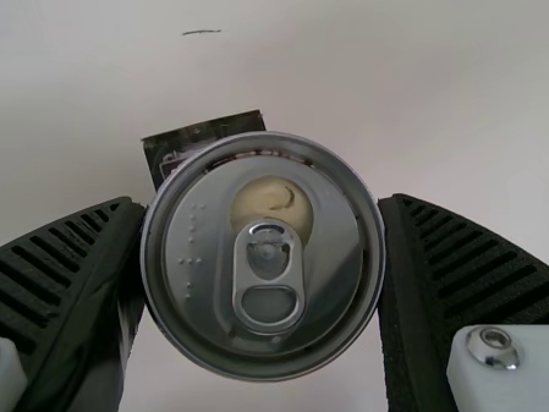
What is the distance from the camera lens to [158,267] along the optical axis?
109 millimetres

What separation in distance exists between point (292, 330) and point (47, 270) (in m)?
0.052

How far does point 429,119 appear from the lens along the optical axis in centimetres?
30.2

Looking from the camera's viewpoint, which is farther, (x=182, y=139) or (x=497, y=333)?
(x=182, y=139)

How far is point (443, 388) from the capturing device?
7.1cm

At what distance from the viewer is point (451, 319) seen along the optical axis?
8.2 centimetres

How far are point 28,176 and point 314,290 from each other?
21.1cm

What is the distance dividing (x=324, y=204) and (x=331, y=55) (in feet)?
0.690

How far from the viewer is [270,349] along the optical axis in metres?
0.106

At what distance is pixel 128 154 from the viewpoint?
10.66 inches

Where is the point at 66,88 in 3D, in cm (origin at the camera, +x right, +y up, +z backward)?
(-11.8, 6.7, -27.0)

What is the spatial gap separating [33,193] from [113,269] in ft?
0.621

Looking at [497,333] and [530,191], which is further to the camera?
[530,191]

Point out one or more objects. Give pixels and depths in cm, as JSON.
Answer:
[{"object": "purple can", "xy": [197, 285], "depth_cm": 10.8}]

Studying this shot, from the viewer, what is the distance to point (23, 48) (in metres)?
0.269

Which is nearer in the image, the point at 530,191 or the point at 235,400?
the point at 235,400

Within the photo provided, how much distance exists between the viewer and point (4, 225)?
10.10 inches

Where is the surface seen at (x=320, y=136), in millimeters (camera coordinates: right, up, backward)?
(29, 43, -289)
